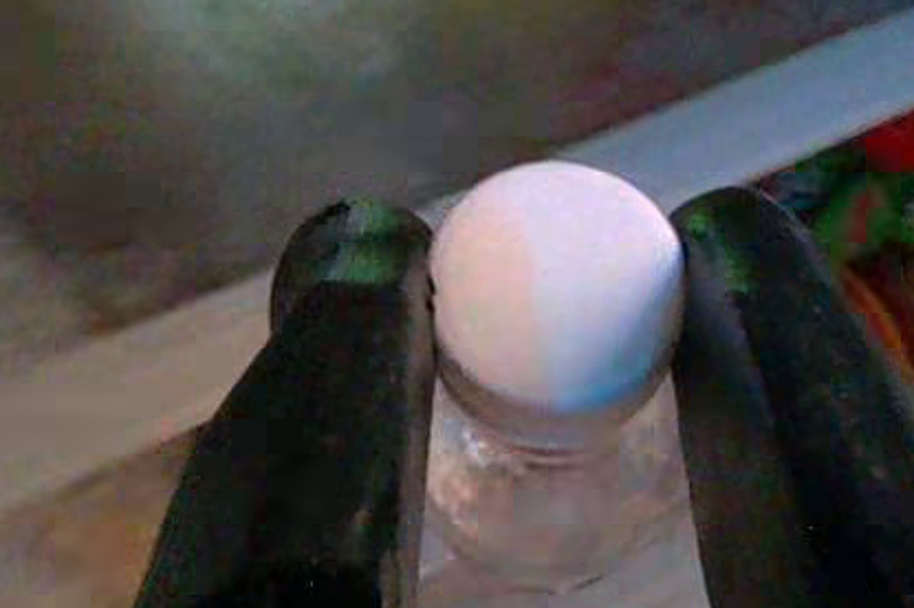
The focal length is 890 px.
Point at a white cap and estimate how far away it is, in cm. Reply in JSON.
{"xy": [553, 263], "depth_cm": 8.7}
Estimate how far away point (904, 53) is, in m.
0.325
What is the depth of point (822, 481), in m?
0.061
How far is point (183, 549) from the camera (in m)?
0.061
